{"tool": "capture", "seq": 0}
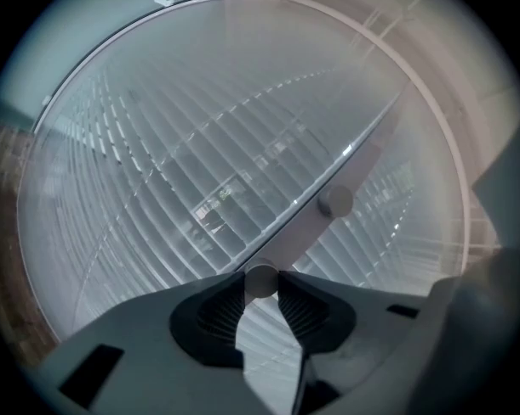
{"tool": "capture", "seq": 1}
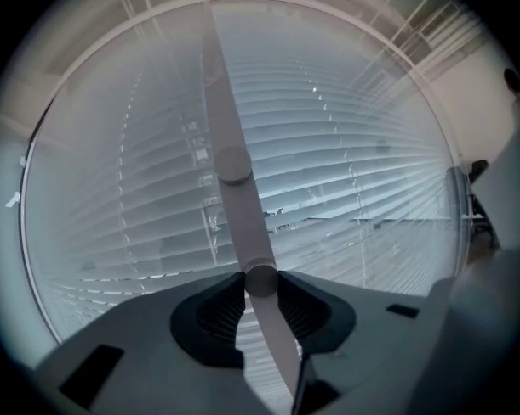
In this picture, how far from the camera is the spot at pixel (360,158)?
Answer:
16.4cm
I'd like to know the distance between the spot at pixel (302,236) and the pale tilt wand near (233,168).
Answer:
11.1cm
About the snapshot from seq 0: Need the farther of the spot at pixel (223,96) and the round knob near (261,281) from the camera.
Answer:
The spot at pixel (223,96)
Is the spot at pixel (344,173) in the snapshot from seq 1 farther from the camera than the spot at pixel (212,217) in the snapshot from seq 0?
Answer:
Yes
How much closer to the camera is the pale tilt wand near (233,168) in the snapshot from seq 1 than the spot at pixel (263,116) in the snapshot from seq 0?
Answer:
5.9cm
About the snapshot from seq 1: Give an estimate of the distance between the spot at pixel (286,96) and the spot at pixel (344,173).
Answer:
14.7cm
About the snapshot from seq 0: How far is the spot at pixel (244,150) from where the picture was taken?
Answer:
14.7cm
